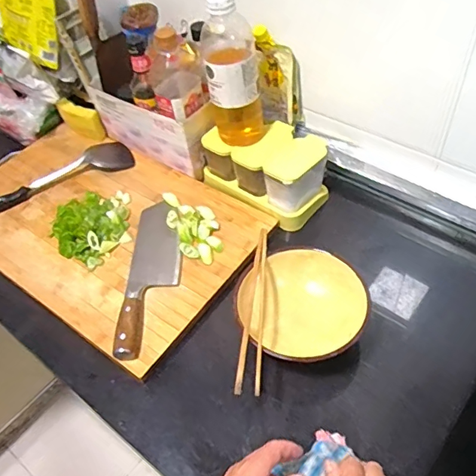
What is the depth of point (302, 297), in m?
0.638
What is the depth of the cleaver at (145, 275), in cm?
75.2
